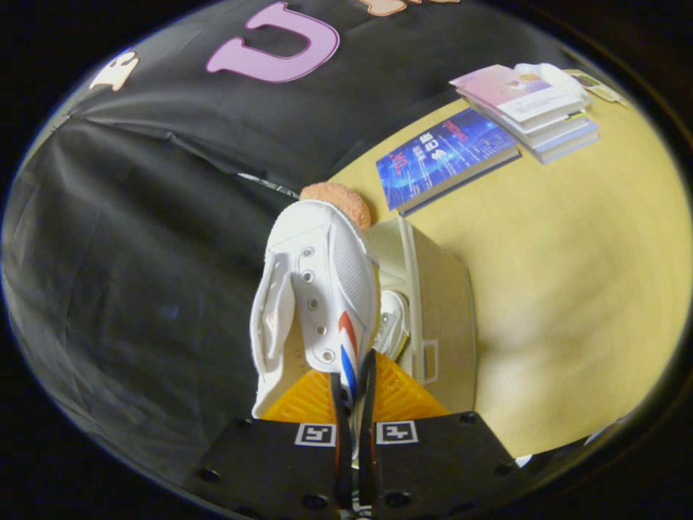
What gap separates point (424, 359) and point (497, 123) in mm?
442

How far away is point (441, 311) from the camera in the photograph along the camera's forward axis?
19.8 centimetres

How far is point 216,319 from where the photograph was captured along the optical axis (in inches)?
20.85

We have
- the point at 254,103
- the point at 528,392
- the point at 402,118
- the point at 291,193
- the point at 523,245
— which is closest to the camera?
the point at 528,392

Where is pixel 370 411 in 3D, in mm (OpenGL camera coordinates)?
(9, -71, -79)

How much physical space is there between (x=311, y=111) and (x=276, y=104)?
0.10 meters

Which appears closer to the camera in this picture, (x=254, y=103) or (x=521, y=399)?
(x=521, y=399)

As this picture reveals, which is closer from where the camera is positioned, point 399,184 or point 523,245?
point 523,245

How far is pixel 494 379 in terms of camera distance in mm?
228

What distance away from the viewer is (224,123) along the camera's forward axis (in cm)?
52.6

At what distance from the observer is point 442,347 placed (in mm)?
185

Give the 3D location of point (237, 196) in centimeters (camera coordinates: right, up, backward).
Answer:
(-35.6, 23.9, -69.2)

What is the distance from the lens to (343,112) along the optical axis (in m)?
0.56

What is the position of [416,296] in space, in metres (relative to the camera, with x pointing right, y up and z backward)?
(0.053, -0.032, -0.172)

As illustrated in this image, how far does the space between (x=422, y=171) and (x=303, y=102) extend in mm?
429

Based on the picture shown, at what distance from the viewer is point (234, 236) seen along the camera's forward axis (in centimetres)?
65.9

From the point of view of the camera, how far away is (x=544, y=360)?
18.6cm

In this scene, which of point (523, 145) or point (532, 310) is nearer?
point (532, 310)

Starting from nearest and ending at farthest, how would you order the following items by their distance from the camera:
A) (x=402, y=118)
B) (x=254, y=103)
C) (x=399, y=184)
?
(x=399, y=184) → (x=254, y=103) → (x=402, y=118)

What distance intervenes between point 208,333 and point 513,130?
79.7 centimetres

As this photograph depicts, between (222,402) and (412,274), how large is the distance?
0.60 meters

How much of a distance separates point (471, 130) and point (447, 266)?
0.31 metres

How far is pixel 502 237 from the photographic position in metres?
0.29
